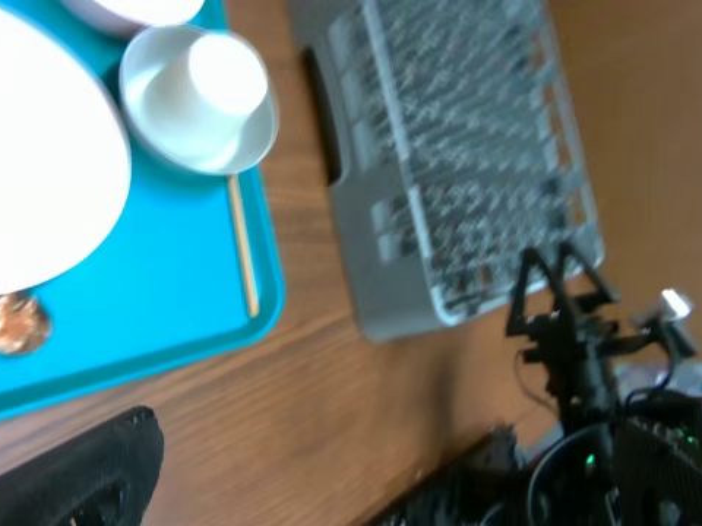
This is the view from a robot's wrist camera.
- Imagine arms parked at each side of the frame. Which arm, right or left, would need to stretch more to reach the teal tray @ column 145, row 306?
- Right.
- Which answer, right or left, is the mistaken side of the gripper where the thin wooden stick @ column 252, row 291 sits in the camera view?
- Right.
